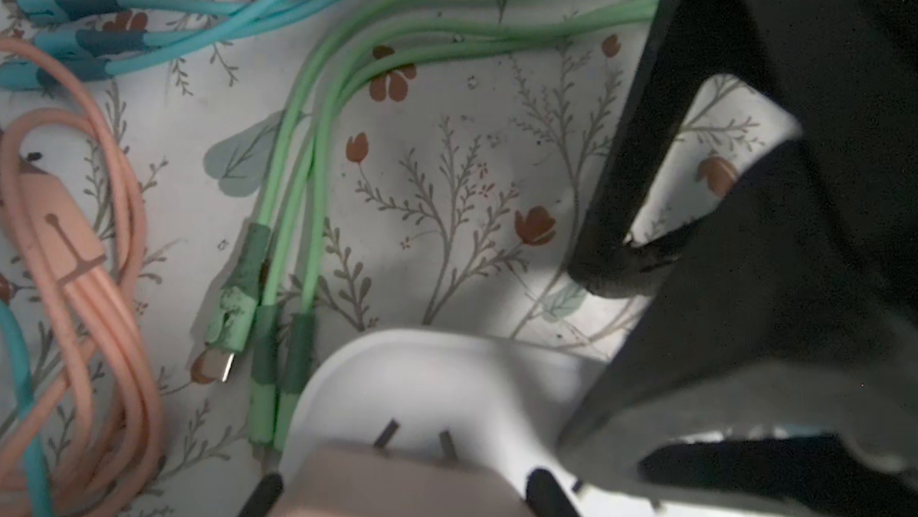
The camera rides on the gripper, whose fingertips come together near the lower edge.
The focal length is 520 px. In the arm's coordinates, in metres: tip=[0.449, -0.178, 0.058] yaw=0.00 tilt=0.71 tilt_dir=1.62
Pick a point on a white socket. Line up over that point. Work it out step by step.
White socket: pixel (423, 384)
Spot straight below the gripper: (397, 505)
Gap right in the image ≈ 0.005 m
Gap up in the image ≈ 0.019 m
Image right, in the arm's axes = (cos(yaw), sin(yaw)) = (cos(0.00), sin(0.00)) = (1.000, 0.000)
Image up, in the arm's axes = (-sin(yaw), cos(yaw)) = (0.000, 1.000)
Move = gap right * image right + gap up * image up = 0.005 * (1.000, 0.000) + 0.019 * (0.000, 1.000) = (0.005, 0.019) m
New position = tip + move = (0.449, -0.178) + (0.005, 0.019) = (0.454, -0.159) m
Distance to move = sqrt(0.005^2 + 0.019^2) = 0.01965 m
Already lined up (within 0.02 m)? 0.01965 < 0.02, so yes
